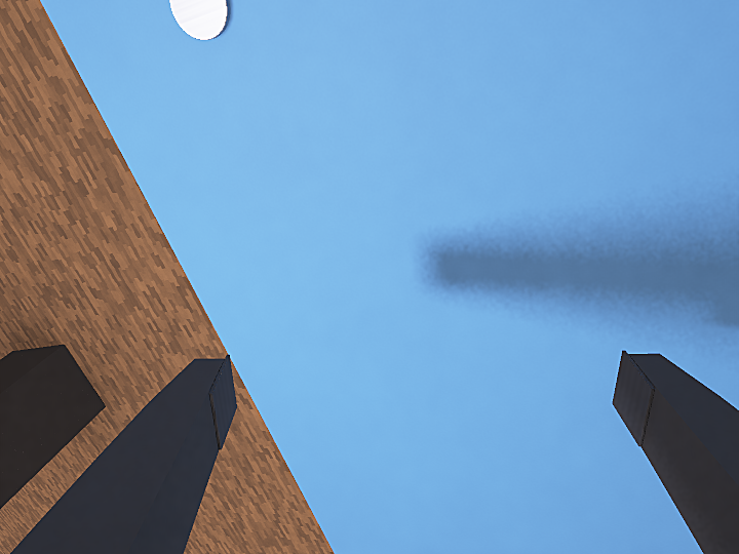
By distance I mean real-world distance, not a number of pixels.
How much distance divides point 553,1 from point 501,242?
66 millimetres

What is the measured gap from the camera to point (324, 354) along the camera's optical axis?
218 millimetres

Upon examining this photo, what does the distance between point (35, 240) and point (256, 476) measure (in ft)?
3.262

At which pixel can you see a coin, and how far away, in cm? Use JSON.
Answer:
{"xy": [201, 16], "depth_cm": 16.3}

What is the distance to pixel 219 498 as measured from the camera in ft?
6.532

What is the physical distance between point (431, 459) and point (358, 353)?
2.21 inches

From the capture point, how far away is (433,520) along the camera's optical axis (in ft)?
0.811

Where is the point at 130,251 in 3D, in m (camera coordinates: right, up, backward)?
(-0.645, 0.068, -1.513)

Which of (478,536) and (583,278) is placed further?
(478,536)

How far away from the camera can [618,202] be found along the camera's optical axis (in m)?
0.153

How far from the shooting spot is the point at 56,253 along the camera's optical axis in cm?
161.5

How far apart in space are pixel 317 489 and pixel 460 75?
7.78 inches

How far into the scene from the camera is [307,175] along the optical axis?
18.1cm

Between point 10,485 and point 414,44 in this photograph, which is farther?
point 10,485

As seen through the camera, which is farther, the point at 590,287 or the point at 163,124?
the point at 163,124

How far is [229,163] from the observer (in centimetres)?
18.8

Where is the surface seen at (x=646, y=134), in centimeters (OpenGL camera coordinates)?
(7.0, 3.6, -14.3)

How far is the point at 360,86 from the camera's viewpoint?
0.160 metres
